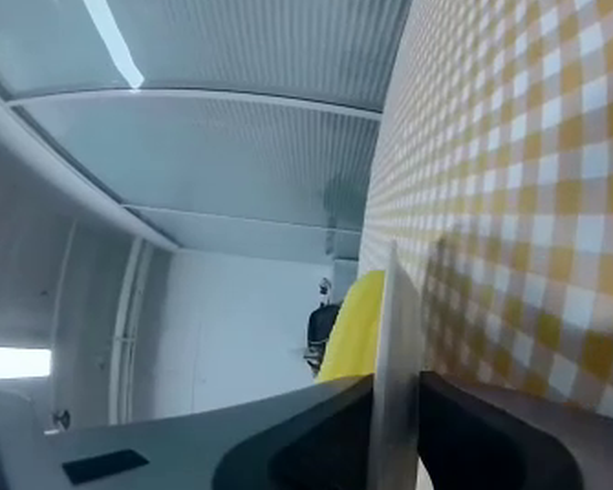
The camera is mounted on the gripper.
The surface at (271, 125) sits 96.8 centimetres from the camera.
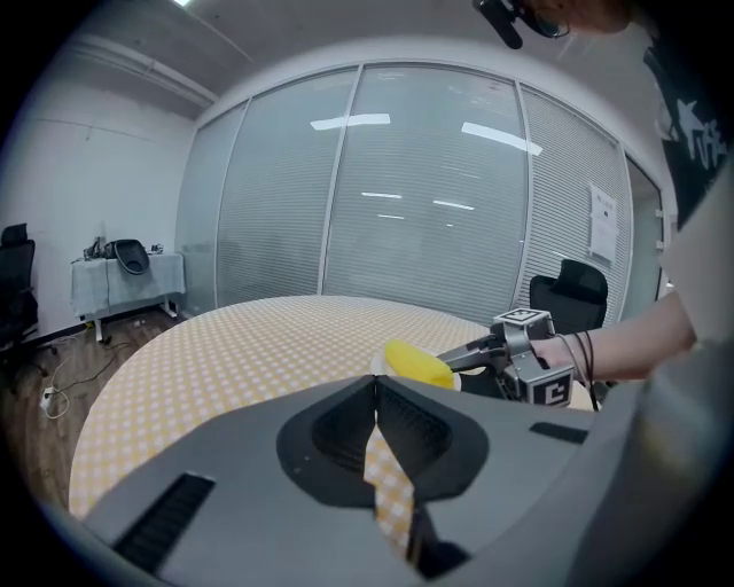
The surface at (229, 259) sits 115.4 centimetres from the camera.
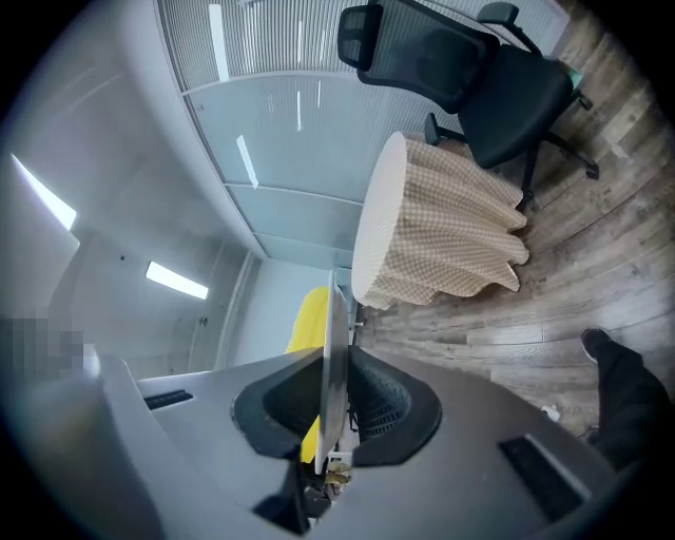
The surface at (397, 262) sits 54.9 centimetres from the camera.
